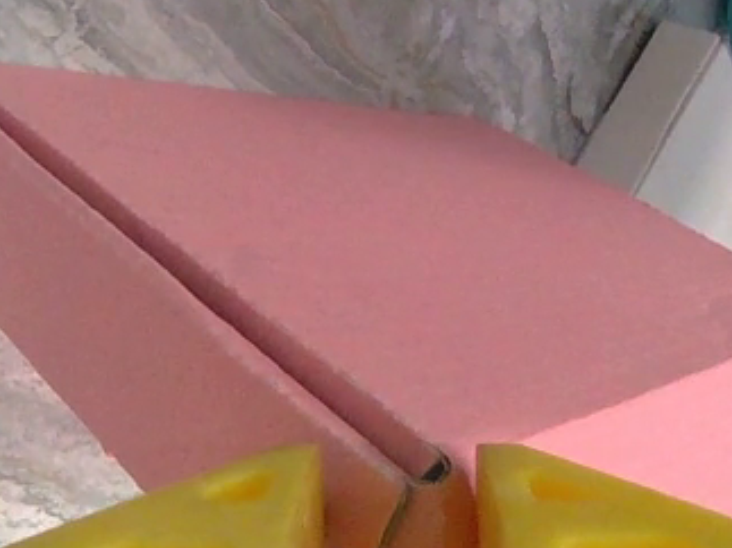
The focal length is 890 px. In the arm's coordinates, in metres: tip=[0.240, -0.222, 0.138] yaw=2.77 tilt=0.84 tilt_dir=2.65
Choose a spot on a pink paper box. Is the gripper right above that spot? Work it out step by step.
Pink paper box: pixel (415, 270)
Spot straight below the gripper: (304, 424)
Offset right in the picture ≈ 0.040 m
Offset up in the picture ≈ -0.011 m (as if seen from straight overhead; perspective puts the point's pixel above the landing spot)
Picture right, in the arm's axes = (cos(yaw), sin(yaw)) = (cos(2.77), sin(2.77)) = (-0.932, 0.363)
Picture up, in the arm's axes = (-sin(yaw), cos(yaw)) = (-0.363, -0.932)
Move = offset right × picture right + offset up × picture up = 0.040 × (-0.932, 0.363) + (-0.011) × (-0.363, -0.932) = (-0.033, 0.025) m
Goal = tip + move = (0.240, -0.222) + (-0.033, 0.025) = (0.207, -0.197) m
Distance to move = √((-0.033)² + 0.025²) = 0.041 m
Lined up (within 0.02 m)? 0.041 ≥ 0.02, so no
